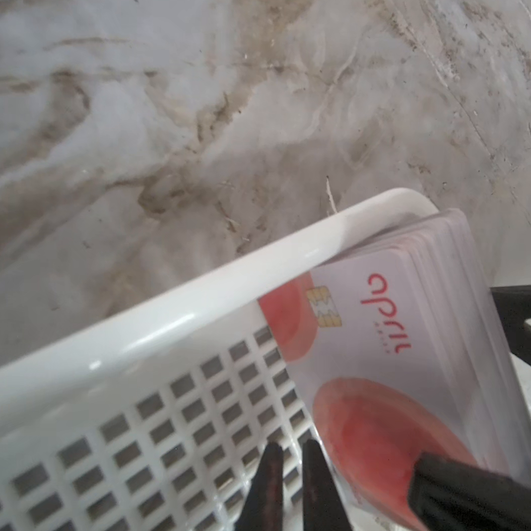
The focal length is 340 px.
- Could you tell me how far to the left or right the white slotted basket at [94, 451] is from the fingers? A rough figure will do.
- left by 5cm
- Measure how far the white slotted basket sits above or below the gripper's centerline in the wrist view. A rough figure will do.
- up by 1cm
